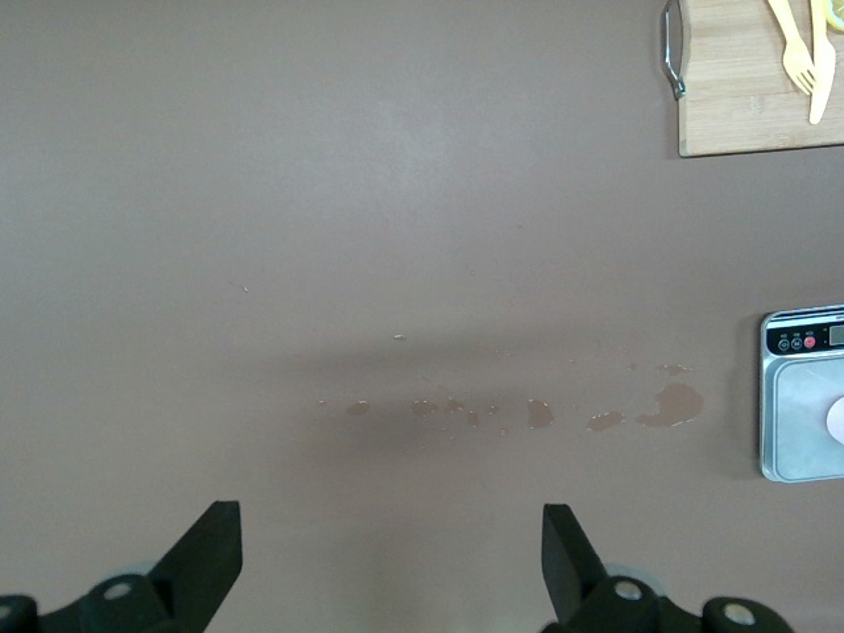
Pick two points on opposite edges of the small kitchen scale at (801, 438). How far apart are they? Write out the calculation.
Actual size ≈ 19.4 cm
Edges: (801, 310), (801, 480)
Size in pixels = 480 − 310 = 170 px
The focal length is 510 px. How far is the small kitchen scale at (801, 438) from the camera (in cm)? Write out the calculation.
Depth = focal length × actual size / size in pixels = 510 × 19.4 / 170 = 58.2 cm
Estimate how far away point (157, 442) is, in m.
0.59
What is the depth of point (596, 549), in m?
0.63
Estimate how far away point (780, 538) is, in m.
0.63
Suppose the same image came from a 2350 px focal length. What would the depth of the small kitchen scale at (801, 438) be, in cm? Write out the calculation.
Depth = focal length × actual size / size in pixels = 2350 × 19.4 / 170 = 268.2 cm
